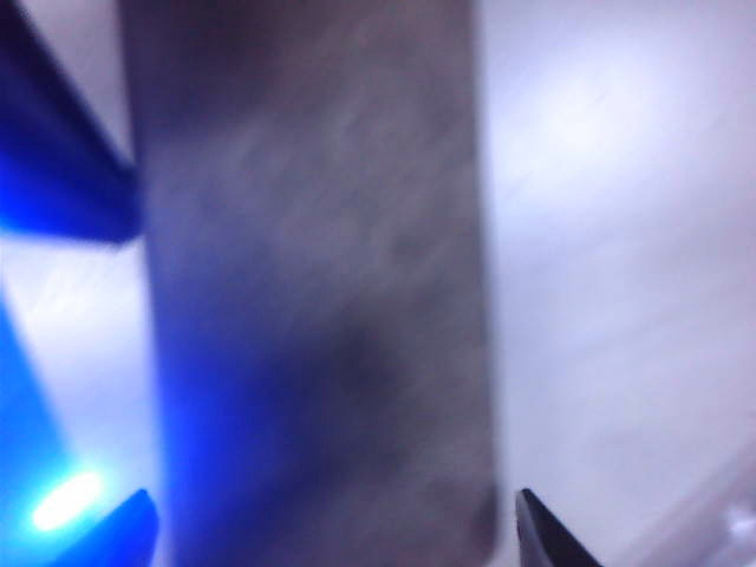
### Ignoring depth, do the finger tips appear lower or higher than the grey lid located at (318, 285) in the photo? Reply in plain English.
In the photo, the finger tips appear lower than the grey lid located at (318, 285).

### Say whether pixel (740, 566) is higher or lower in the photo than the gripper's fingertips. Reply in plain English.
Pixel (740, 566) is lower in the photo.

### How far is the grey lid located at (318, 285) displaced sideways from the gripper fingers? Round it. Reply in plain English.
1 cm left to line up with the grey lid located at (318, 285).

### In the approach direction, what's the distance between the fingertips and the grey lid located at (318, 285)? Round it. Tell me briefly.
Approximately 5 cm.

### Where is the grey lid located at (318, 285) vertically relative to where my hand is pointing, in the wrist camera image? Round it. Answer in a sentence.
Offset is 1 cm up.

